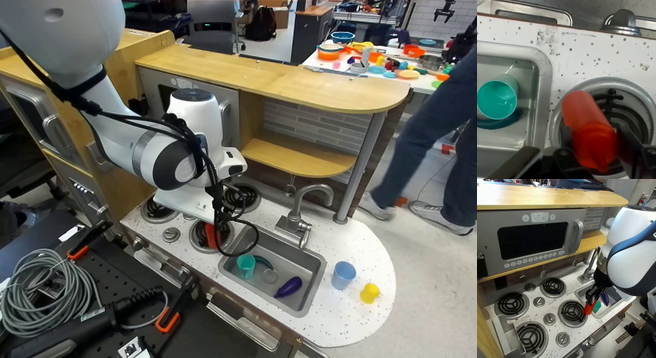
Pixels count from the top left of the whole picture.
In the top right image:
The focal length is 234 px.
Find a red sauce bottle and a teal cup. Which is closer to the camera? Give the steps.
Red sauce bottle: at (581, 110), depth ≈ 18.1 cm
Teal cup: at (497, 97), depth ≈ 29.2 cm
Depths: 18.1 < 29.2
Closer to the camera: red sauce bottle
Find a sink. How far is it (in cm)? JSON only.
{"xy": [544, 86], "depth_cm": 26.8}
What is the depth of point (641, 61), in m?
0.260
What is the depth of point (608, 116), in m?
0.264
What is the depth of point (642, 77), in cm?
26.5
